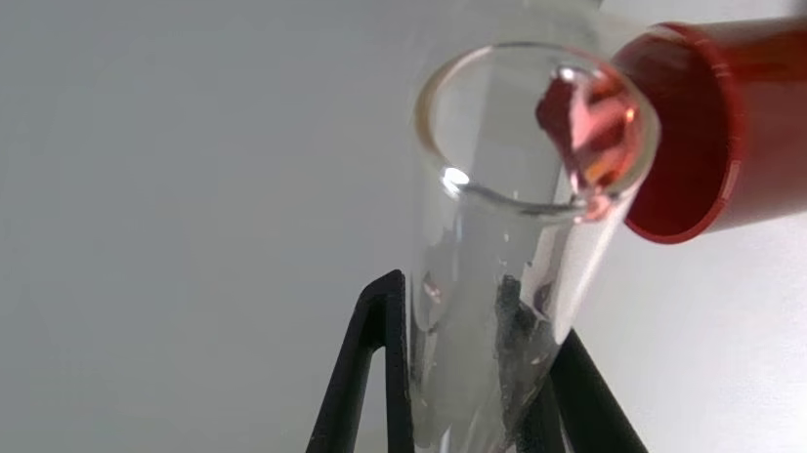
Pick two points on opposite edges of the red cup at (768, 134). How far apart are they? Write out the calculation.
Actual span ≈ 7.3 cm
Edge pixels: (761, 21), (774, 218)
Span in the image = √((774 - 761)² + (218 - 21)²) = 197 px
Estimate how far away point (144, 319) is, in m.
0.425
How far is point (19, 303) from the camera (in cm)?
39.0
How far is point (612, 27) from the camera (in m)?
0.387
